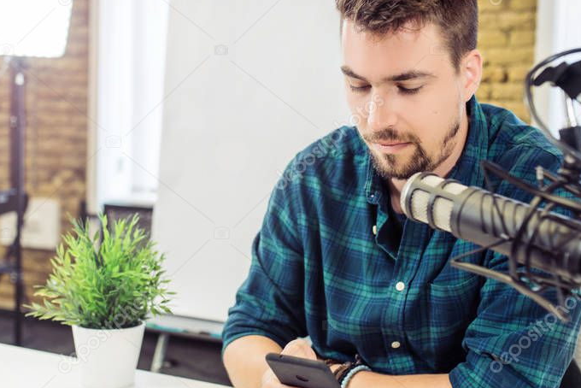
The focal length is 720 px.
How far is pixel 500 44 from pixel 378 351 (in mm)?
2260

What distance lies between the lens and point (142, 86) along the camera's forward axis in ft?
12.7

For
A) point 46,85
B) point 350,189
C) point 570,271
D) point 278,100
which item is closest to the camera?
point 570,271

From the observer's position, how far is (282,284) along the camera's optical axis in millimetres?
1373

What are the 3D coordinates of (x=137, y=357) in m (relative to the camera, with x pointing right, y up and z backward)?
(-0.27, -0.28, -1.25)

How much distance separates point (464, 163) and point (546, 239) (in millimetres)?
672

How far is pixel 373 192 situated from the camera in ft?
4.26

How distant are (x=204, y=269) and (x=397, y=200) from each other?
3.93ft

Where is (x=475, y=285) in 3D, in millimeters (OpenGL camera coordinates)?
(305, -150, -1191)

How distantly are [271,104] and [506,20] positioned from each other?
4.56 feet

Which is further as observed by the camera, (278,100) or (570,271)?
(278,100)

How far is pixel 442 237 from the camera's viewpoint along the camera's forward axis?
1.21m

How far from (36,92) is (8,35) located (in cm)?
122

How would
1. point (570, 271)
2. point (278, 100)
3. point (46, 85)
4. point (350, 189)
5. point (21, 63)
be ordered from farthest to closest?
1. point (46, 85)
2. point (21, 63)
3. point (278, 100)
4. point (350, 189)
5. point (570, 271)

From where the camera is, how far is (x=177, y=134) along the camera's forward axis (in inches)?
97.9

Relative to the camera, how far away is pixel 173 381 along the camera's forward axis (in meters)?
1.29

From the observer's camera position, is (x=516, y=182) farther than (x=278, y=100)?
No

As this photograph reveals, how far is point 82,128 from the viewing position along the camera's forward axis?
407 cm

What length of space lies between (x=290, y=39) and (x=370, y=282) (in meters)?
1.24

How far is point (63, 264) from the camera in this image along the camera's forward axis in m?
1.20

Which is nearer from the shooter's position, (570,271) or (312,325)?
(570,271)

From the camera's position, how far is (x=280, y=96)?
2333mm

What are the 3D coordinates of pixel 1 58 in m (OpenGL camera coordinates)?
(-1.72, 0.81, -4.26)
